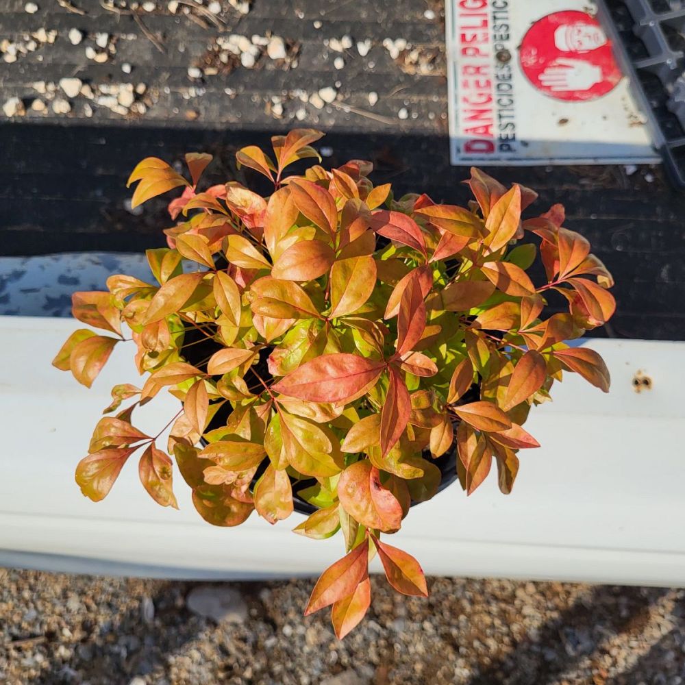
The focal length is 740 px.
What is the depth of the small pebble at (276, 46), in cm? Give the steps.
Edge pixels: (275, 36), (275, 59)
Actual size ≈ 2.1 cm
Apparent size = 59 - 36 = 23 px
Distance = focal length · actual size / apparent size = 740 · 2.1 / 23 = 67.6 cm
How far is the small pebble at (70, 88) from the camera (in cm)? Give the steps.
Edge pixels: (58, 84), (82, 84)
Actual size ≈ 2.0 cm
Apparent size = 82 - 58 = 24 px
Distance = focal length · actual size / apparent size = 740 · 2.0 / 24 = 61.7 cm
